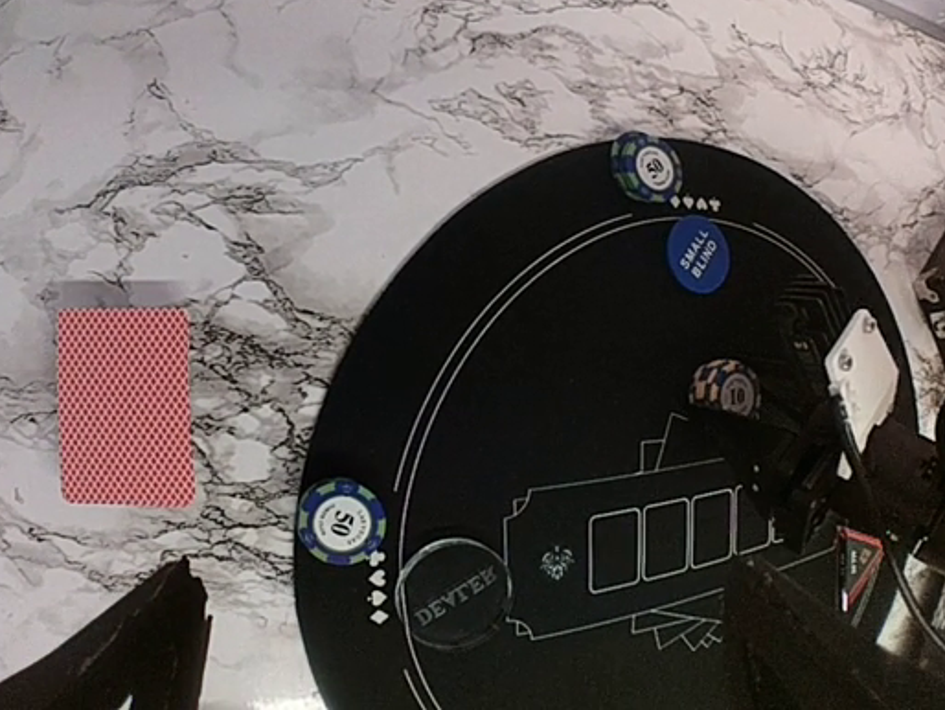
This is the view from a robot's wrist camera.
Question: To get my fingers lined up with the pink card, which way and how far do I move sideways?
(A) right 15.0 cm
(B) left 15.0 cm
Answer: B

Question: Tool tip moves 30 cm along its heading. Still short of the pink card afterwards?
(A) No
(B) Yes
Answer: A

